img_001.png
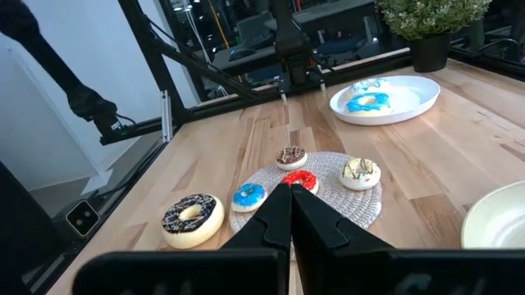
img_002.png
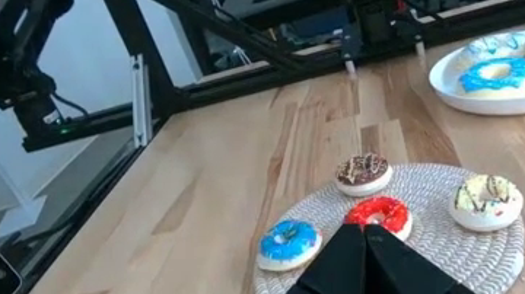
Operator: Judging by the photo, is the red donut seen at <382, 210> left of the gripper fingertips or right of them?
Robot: right
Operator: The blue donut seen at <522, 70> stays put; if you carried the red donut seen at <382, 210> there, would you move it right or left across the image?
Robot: right
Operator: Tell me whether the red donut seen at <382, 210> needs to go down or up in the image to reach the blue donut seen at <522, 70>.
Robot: up
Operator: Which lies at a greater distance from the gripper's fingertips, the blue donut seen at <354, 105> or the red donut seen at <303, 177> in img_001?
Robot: the blue donut
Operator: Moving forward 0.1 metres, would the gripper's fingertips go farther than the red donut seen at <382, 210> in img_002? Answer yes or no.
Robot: no
